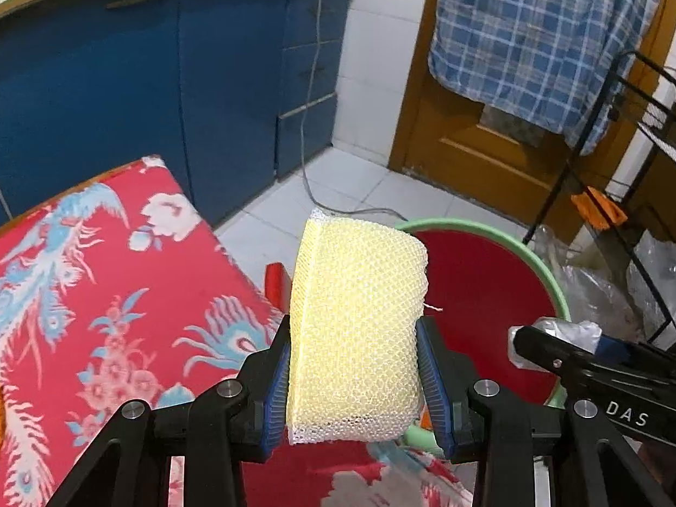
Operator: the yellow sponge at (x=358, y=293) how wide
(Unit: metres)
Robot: 0.04 metres
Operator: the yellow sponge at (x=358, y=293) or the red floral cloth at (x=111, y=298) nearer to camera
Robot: The yellow sponge
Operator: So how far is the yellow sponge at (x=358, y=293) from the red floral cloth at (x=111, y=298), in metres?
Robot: 0.21 metres
